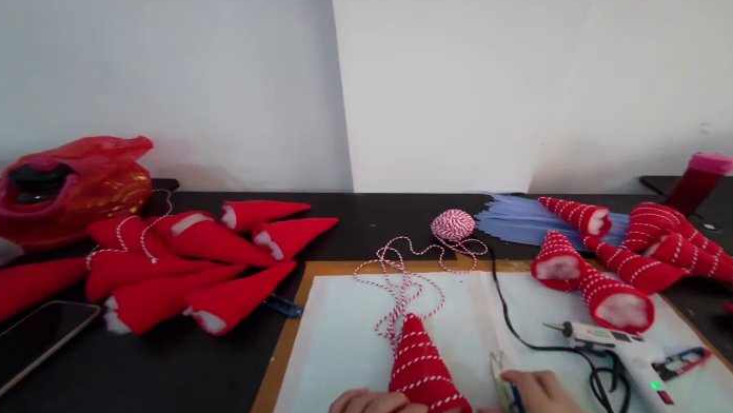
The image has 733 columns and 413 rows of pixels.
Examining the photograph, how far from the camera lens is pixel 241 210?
647 mm

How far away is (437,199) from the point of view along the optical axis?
751mm

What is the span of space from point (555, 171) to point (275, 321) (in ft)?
2.418

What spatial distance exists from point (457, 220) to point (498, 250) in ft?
0.346

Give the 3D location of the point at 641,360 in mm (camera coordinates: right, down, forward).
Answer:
(333, 247, 378)

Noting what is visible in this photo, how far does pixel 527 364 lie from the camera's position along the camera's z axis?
406 millimetres

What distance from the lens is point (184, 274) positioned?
539 mm

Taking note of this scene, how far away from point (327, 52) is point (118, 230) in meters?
0.518

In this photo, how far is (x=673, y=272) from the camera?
44.6cm

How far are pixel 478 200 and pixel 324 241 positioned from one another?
350mm

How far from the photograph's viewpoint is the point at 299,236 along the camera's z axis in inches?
23.68

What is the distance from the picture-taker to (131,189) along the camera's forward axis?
741 mm

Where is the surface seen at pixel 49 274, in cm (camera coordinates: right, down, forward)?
(-44.5, 12.3, 58.7)

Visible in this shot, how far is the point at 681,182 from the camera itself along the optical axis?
2.031 feet

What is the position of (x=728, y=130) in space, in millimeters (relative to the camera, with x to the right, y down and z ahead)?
(961, -259, 693)

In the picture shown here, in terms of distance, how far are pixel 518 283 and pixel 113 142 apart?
86.1 centimetres

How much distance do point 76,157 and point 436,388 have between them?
0.768 meters

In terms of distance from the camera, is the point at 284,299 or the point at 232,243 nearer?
the point at 284,299

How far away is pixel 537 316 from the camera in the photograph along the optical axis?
1.486ft
